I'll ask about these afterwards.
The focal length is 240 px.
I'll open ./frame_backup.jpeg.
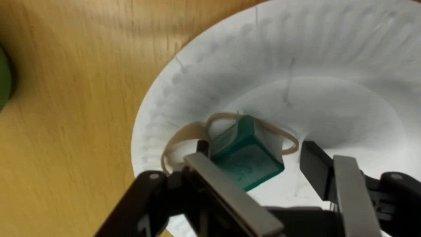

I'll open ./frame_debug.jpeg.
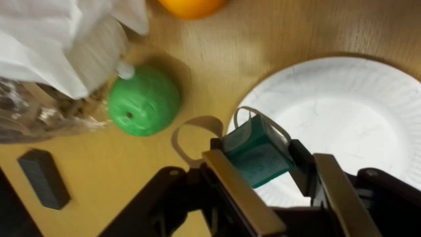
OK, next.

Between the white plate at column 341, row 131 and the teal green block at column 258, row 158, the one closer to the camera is the teal green block.
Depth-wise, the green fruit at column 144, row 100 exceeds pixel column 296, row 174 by 10.9cm.
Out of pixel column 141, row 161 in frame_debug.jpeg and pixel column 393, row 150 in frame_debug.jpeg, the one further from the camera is pixel column 141, row 161 in frame_debug.jpeg.
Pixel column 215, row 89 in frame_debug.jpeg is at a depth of 29.2cm.
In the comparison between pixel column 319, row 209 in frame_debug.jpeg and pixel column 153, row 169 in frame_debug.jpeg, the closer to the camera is pixel column 319, row 209 in frame_debug.jpeg.
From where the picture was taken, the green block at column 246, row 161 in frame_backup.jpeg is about 13.4cm away.
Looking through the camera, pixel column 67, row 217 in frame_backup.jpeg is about 23.5cm away.
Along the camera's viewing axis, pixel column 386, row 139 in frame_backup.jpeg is 15.7cm out.
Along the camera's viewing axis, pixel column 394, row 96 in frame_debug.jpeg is 23.2cm out.
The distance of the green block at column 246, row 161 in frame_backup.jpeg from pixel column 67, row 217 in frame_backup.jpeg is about 20.3cm.
